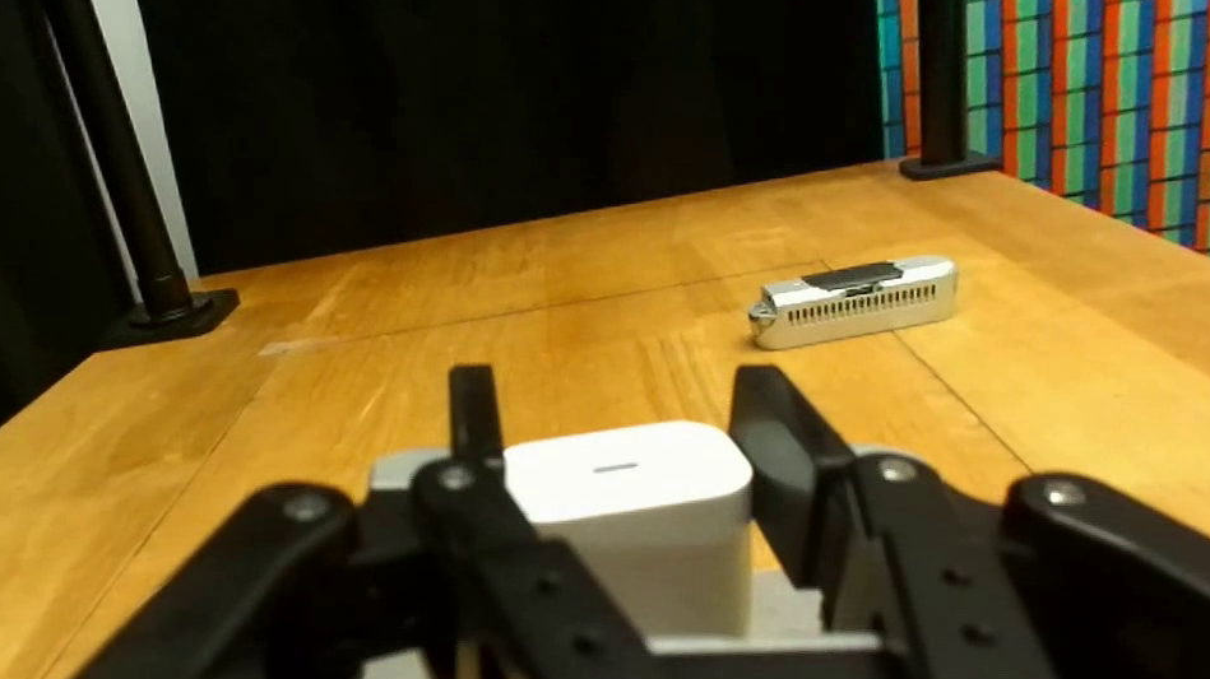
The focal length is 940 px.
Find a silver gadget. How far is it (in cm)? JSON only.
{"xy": [861, 302], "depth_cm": 41.4}
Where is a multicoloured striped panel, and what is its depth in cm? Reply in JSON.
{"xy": [1178, 68], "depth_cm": 82.1}
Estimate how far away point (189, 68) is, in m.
0.743
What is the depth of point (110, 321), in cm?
71.5
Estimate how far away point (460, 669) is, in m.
0.109
